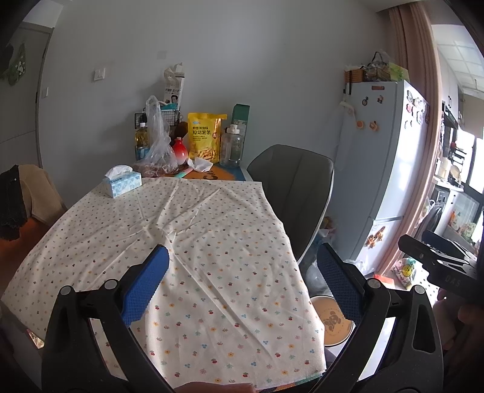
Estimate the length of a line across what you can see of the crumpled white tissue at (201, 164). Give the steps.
Physical span ≈ 13.5 cm
Opposite edges: (186, 161), (211, 167)
Apparent span = √((211 − 186)² + (167 − 161)²) = 26 px
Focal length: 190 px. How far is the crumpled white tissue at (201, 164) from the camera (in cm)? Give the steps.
Distance = focal length × physical span / apparent span = 190 × 13.5 / 26 = 98.7 cm
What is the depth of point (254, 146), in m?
1.21
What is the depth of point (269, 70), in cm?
100.9
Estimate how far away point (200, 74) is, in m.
0.97
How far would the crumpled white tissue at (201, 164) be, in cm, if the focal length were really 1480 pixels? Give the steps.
Distance = focal length × physical span / apparent span = 1480 × 13.5 / 26 = 768.5 cm
